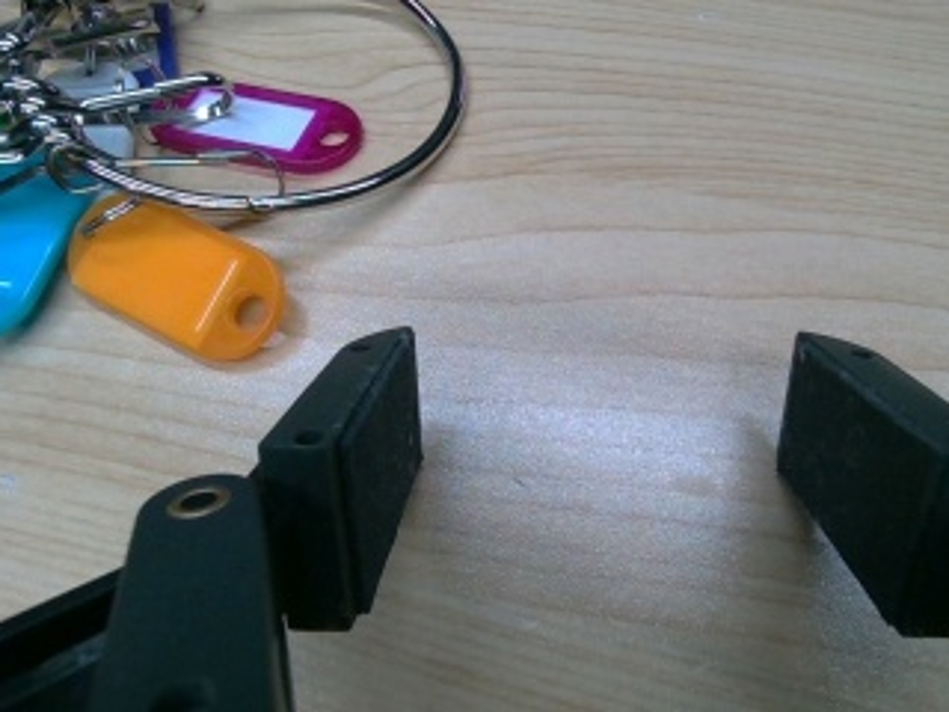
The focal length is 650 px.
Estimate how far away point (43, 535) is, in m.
0.10
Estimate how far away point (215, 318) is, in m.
0.11
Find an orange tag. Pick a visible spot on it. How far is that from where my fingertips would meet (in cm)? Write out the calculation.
Where the fingertips would meet: pixel (598, 393), depth ≈ 11.2 cm
Orange tag: pixel (161, 268), depth ≈ 11.8 cm
Ahead = object depth − fingertip depth = 11.8 − 11.2 = 0.6 cm
Right of the fingertips ≈ -8.0 cm
Down from the fingertips ≈ -2.3 cm
Straight-line distance = √(ahead² + right² + down²) = √(0.6² + (-8.0)² + (-2.3)²) = 8.3 cm
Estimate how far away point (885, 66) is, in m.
0.16
